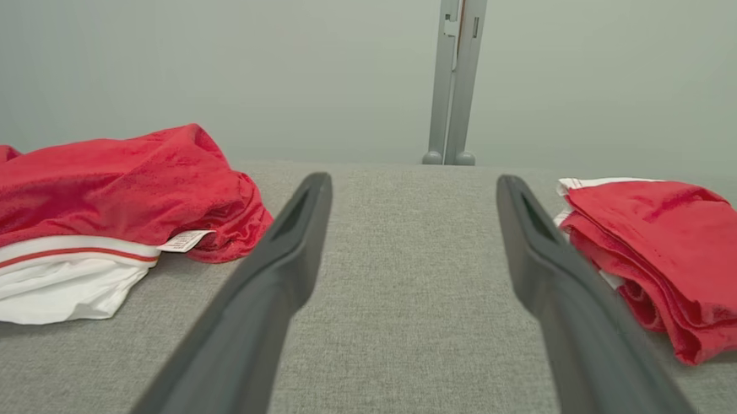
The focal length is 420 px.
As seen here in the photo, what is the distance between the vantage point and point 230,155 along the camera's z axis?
82.5 cm

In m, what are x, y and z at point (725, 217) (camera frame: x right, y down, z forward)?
(0.270, 0.009, 0.289)

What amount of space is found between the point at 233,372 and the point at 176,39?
0.783 m

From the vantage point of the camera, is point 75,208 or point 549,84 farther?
point 549,84

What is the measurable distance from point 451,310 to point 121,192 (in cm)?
24.1

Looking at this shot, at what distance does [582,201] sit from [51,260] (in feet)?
1.269

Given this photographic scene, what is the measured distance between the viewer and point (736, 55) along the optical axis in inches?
28.14

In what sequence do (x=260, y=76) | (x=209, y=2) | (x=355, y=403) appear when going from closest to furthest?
(x=355, y=403) → (x=209, y=2) → (x=260, y=76)

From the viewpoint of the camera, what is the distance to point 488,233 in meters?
0.357

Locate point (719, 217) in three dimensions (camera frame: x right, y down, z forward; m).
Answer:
(0.264, 0.010, 0.288)

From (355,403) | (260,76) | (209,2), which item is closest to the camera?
(355,403)

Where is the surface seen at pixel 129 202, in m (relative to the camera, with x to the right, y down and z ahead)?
(-0.165, -0.004, 0.298)

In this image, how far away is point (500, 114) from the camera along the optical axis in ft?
2.582

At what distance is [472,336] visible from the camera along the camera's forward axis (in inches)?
10.51

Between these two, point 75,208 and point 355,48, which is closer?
point 75,208

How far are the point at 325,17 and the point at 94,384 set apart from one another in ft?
2.041

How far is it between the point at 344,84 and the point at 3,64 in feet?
1.970

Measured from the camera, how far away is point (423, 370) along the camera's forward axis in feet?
0.815

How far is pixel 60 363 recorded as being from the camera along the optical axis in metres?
0.257

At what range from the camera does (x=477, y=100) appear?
77.2 centimetres

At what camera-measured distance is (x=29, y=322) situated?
0.887 feet

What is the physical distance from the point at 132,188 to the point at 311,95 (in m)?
0.511

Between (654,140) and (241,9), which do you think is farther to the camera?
(654,140)
